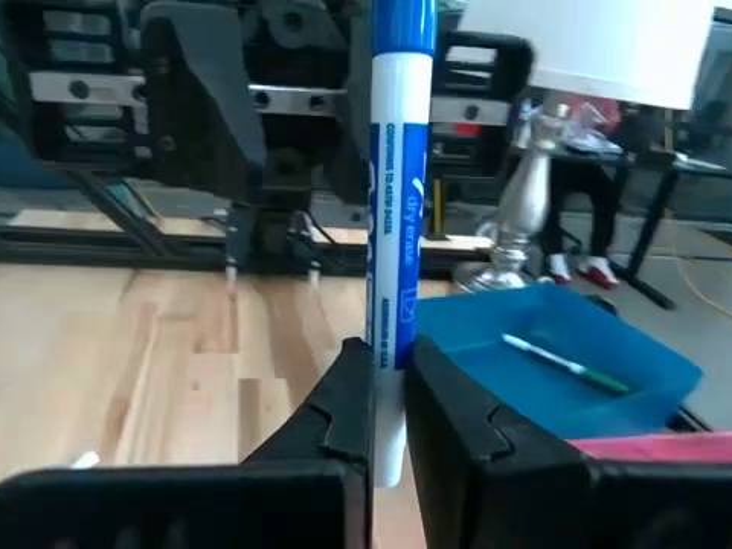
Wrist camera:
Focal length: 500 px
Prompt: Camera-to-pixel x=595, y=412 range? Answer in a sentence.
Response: It's 382 millimeters away.

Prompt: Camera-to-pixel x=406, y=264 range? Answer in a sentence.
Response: It's 93 millimeters away.

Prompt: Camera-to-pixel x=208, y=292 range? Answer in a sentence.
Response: It's 585 millimeters away.

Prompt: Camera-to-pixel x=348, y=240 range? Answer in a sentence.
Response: It's 752 millimeters away.

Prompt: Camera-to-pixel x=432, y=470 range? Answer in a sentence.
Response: It's 77 millimeters away.

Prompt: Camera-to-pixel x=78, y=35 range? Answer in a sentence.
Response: It's 157 millimeters away.

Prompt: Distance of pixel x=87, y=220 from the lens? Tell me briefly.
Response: Estimated at 680 millimeters.

